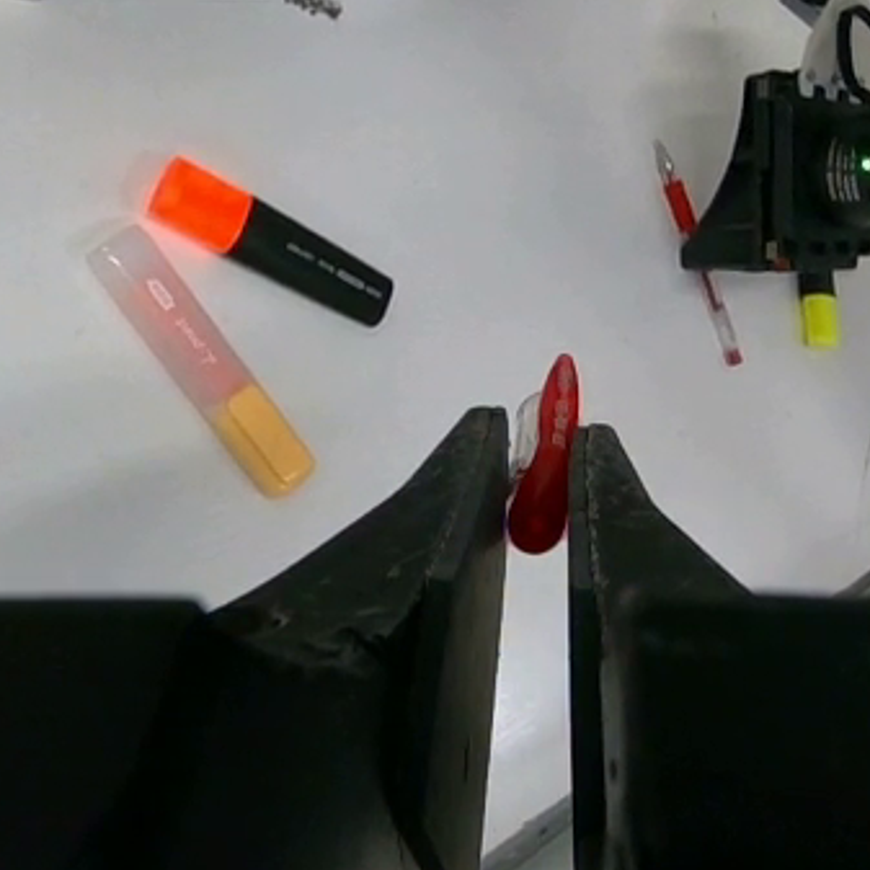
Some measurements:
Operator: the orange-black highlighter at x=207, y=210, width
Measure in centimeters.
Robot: 2.5 centimeters
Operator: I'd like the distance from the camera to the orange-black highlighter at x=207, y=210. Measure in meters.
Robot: 0.387 meters
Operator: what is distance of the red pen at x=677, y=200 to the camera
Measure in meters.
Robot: 0.585 meters
